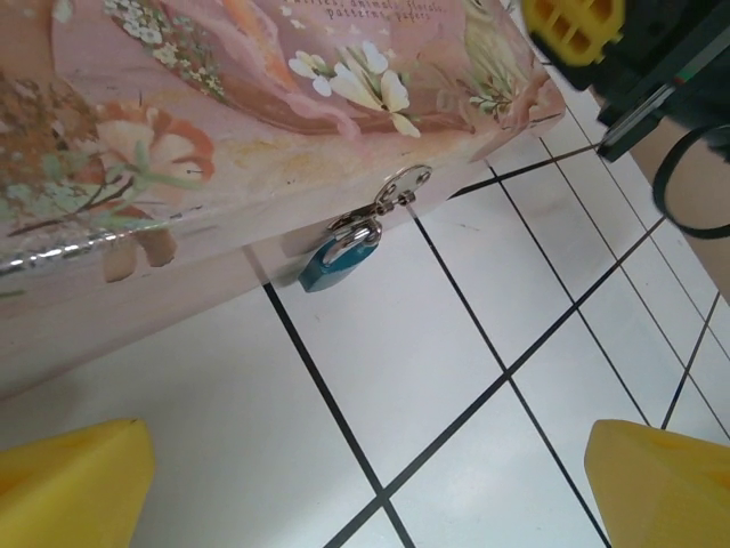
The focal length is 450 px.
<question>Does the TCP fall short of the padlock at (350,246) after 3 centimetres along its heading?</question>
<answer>yes</answer>
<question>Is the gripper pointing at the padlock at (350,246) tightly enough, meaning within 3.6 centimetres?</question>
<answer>yes</answer>
